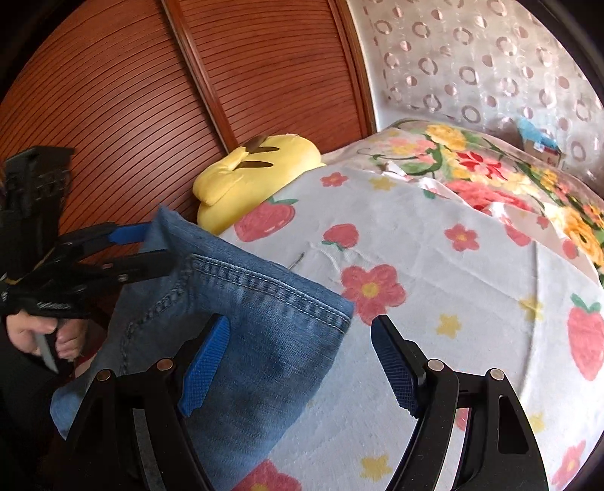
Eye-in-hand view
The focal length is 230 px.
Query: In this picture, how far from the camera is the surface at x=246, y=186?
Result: Along the camera's viewing axis, the surface at x=246, y=186 is 499 millimeters out.
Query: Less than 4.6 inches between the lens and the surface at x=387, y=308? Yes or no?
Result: No.
